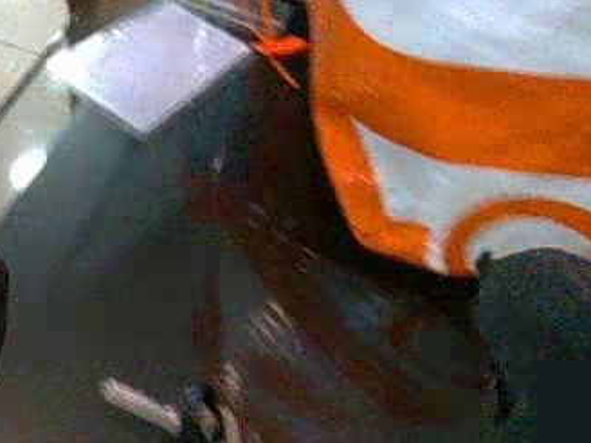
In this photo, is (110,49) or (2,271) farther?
(110,49)

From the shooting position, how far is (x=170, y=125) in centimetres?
30.7

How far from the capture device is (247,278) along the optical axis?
0.266 meters

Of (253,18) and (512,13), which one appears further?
(253,18)

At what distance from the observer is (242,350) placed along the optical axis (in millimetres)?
248

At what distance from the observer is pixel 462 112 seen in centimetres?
23.3

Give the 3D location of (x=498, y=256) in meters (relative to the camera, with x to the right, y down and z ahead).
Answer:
(0.067, 0.012, 0.259)

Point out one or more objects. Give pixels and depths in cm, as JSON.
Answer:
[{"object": "keys", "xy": [186, 429], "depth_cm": 22.2}, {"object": "dark glossy desk", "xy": [65, 307], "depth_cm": 24.4}, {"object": "white tag", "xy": [148, 67], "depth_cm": 32.1}]

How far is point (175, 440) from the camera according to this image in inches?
8.78

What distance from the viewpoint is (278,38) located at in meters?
0.347

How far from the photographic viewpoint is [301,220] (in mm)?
288

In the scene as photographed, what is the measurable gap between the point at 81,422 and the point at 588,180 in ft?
0.558

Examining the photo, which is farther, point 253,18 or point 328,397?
point 253,18

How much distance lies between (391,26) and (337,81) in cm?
3.3

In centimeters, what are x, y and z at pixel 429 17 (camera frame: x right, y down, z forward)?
(3.9, -6.0, 22.2)

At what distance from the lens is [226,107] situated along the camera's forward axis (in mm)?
319

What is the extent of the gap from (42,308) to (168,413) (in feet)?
0.189

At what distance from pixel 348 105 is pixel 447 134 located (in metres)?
0.038
